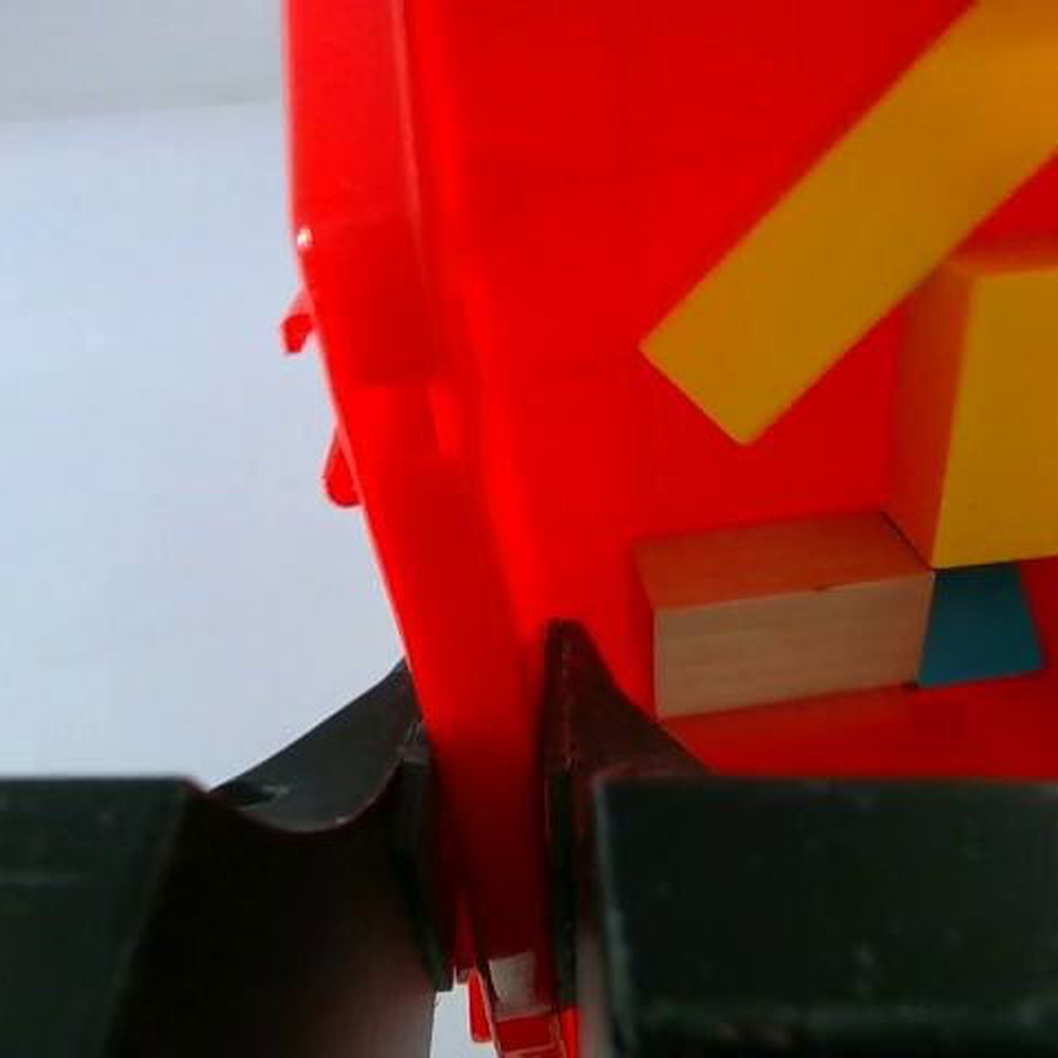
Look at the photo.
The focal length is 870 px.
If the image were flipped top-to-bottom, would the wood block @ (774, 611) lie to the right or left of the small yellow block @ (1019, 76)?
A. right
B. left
B
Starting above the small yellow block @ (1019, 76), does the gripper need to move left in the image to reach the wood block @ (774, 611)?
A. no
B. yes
B
